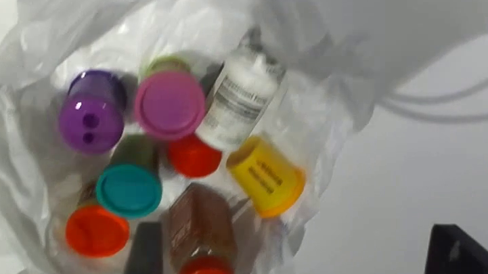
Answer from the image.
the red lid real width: 0.043 meters.
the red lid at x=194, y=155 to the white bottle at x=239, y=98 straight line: 0.062 meters.
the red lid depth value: 0.394 meters.
